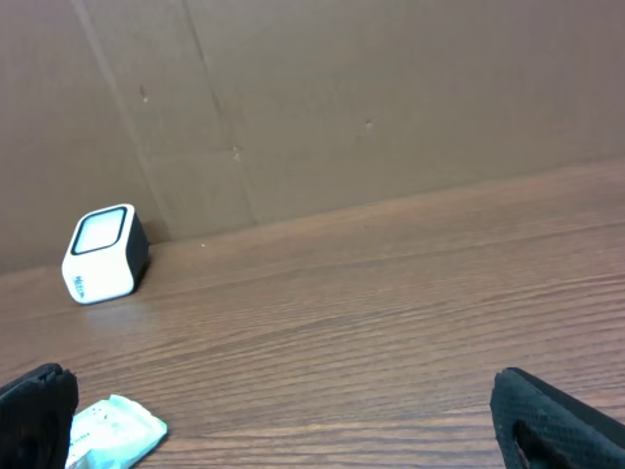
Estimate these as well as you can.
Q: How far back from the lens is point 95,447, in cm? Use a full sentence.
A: The camera is separated from point 95,447 by 30.1 centimetres.
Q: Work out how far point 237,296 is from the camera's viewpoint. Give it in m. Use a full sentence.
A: Looking through the camera, point 237,296 is about 0.485 metres away.
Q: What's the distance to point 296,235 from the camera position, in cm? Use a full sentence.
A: Measured from the camera, point 296,235 is 59.2 centimetres away.
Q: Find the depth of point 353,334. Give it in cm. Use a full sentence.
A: Looking through the camera, point 353,334 is about 38.3 centimetres away.
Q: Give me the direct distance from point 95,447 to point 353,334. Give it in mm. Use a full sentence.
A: The Euclidean distance from point 95,447 to point 353,334 measures 223 millimetres.
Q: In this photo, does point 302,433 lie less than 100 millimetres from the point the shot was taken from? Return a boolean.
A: False
